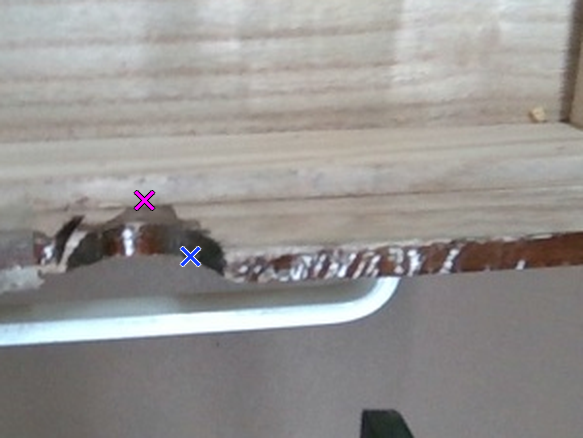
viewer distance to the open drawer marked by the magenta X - 20 cm.
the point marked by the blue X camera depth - 19 cm.
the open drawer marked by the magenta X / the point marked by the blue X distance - 2 cm.
